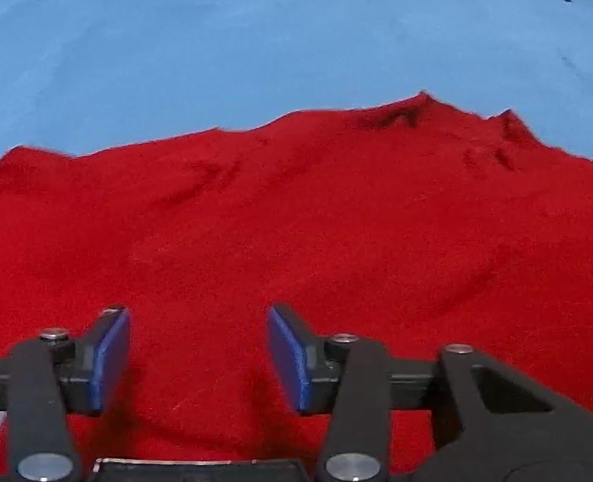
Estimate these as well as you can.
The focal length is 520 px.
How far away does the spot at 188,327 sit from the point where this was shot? Approximately 20.6 centimeters
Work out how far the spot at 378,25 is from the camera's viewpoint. Approximately 47.2 centimeters
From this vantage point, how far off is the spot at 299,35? Approximately 42.3 centimeters
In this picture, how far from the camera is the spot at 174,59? Approximately 36.5 centimeters
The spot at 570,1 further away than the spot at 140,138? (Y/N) Y
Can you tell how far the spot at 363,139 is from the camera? Approximately 32.2 centimeters
